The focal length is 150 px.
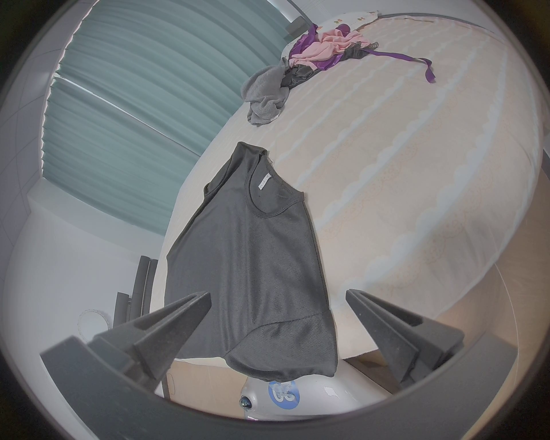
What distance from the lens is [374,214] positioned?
123 mm

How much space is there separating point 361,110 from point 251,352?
1.201 feet

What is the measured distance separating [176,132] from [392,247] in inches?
74.91

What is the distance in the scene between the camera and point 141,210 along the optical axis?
1.817 metres

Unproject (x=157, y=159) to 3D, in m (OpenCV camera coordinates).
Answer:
(-1.411, -0.718, 1.411)

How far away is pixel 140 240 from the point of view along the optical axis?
190.8 cm

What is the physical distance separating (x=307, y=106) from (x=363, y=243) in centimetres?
32.2

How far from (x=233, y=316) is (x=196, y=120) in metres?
1.755

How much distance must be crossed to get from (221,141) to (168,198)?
1601 mm

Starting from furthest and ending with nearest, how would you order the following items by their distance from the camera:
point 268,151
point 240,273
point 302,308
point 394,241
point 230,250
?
1. point 268,151
2. point 230,250
3. point 240,273
4. point 302,308
5. point 394,241

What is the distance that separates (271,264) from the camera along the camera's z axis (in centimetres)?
17.8

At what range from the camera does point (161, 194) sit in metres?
1.763

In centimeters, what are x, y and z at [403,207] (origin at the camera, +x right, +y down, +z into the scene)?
(11.3, -1.1, 10.5)

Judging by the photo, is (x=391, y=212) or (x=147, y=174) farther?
(x=147, y=174)

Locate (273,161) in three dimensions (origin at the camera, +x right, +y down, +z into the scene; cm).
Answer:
(-0.2, -11.6, 28.1)

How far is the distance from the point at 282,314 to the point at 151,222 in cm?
280.2

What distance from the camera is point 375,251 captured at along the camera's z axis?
111 millimetres

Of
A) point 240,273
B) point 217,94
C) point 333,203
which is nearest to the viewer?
point 333,203

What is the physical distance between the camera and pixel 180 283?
0.380 metres

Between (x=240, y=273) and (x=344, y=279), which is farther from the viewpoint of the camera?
(x=240, y=273)

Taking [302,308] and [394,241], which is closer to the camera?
[394,241]

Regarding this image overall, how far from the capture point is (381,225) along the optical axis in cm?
11.5

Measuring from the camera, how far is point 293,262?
159 mm
